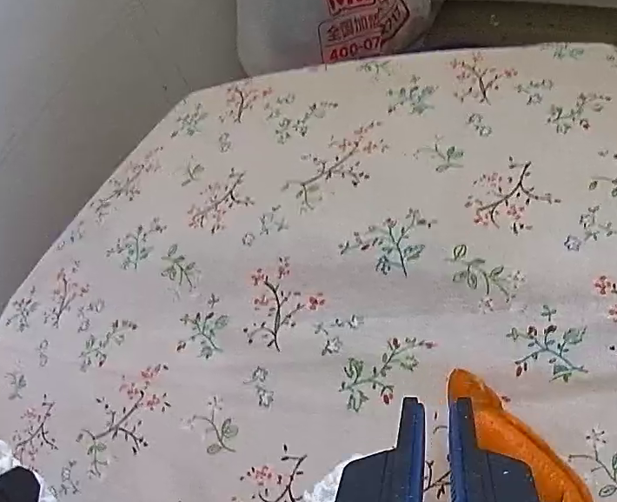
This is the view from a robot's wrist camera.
far object pixel column 114, row 297 vs pixel column 19, row 245 = Pixel column 19, row 245.
pixel column 429, row 286 distance from viewpoint = 29.0 cm.
camera depth of pixel column 161, row 171 = 44.7 cm.
